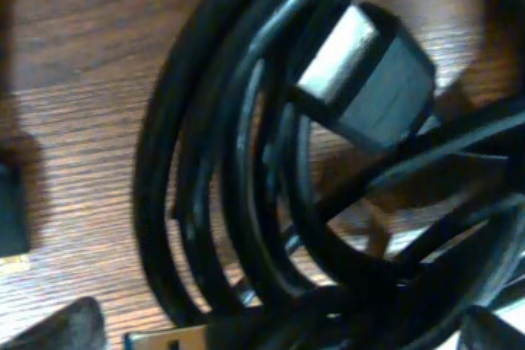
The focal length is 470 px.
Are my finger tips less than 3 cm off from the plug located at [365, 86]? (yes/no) No
